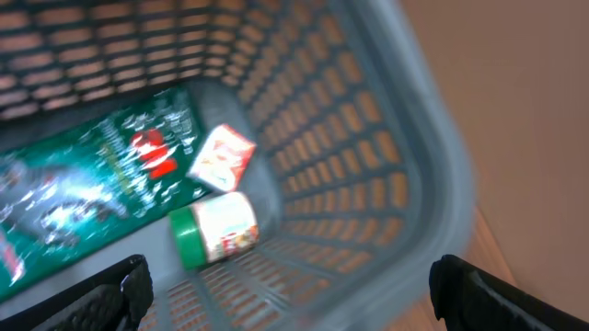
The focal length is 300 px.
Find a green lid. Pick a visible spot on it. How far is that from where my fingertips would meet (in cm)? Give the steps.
Where the fingertips would meet: at (292, 271), depth ≈ 9.5 cm
Green lid: at (185, 228), depth ≈ 30.3 cm
Forward = object depth - fingertip depth = 30.3 - 9.5 = 20.8 cm
Right of the fingertips ≈ -11.1 cm
Down from the fingertips ≈ 3.0 cm
Total distance = √(forward² + right² + down²) = √(20.8² + (-11.1)² + 3.0²) = 23.8 cm
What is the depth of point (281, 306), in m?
0.205
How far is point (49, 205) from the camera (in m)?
0.296
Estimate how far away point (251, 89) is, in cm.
38.9
